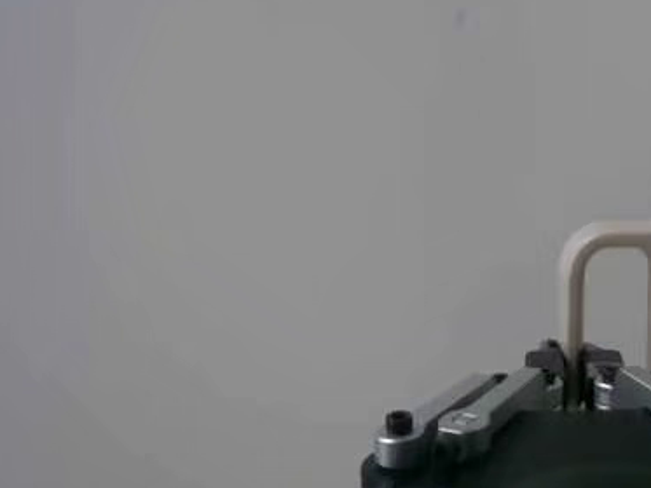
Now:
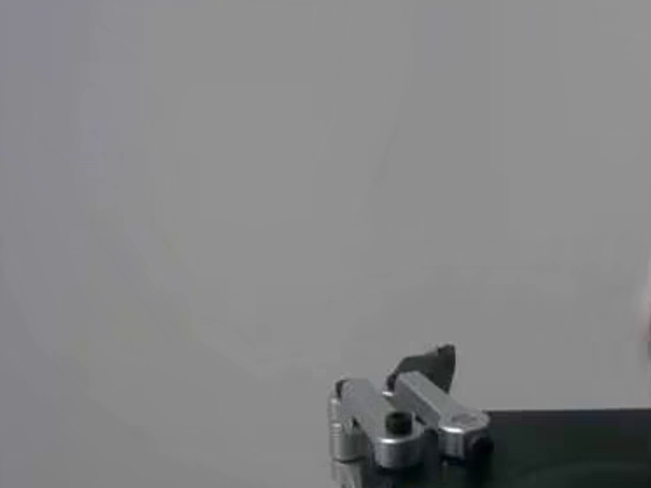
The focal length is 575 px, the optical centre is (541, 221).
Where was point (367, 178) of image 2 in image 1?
[409, 192]
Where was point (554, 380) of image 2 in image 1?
hidden
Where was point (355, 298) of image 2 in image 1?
[414, 319]
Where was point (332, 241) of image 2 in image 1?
[382, 262]
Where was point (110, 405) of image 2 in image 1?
[190, 451]
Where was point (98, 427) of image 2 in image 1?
[182, 474]
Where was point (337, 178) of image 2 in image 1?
[379, 196]
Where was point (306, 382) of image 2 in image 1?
[376, 409]
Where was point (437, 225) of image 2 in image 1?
[488, 232]
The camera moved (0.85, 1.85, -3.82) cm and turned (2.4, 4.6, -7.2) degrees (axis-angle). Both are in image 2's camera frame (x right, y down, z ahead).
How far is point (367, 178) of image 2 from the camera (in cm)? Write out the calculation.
Same point in image 1: (409, 192)
Lens distortion: small
With the camera's turn undone = (409, 192) rotated by (-2.4, -4.6, 7.2) degrees = (363, 196)
Disparity in y = 196 - 178 = 18 px
Pixels from centre = 196 - 221 = -25 px
Depth = (focal length * move down - pixels from centre * move ahead) / disparity = (575 * 1.85 - (-25) * (-3.82)) / 18 = (1063.75 - 95.5) / 18 = 968.25 / 18 = 53.8 cm
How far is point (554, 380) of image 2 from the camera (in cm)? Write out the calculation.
Same point in image 1: hidden, so can't triangulate
Depth by eye ≈ 55.0 cm
